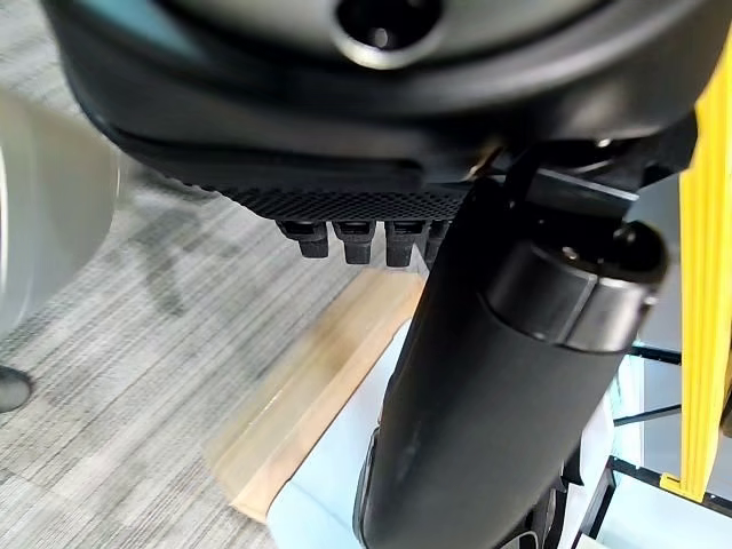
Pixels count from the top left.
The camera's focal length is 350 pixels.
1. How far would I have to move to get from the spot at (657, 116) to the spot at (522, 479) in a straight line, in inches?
Roughly 3.3 inches in a straight line.
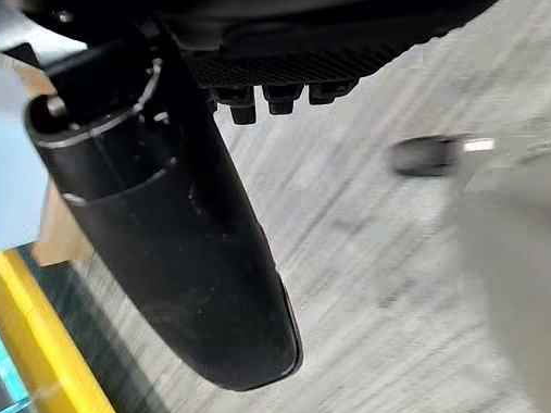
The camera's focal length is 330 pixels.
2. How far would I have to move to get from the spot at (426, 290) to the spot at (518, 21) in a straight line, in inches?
Roughly 17.6 inches in a straight line.
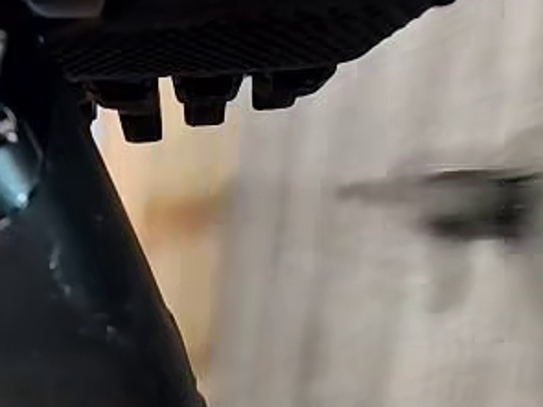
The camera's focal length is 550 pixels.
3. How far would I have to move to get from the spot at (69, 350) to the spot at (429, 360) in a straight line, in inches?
Roughly 23.8 inches in a straight line.
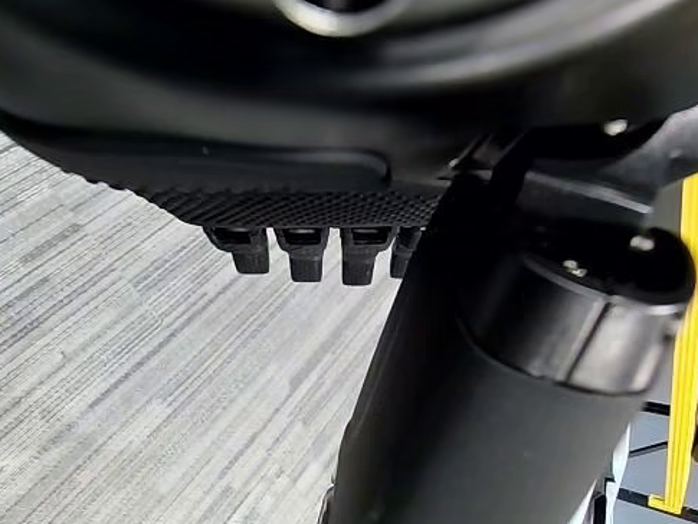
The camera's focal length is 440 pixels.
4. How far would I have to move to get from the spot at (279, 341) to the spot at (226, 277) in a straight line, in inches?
Roughly 7.0 inches in a straight line.
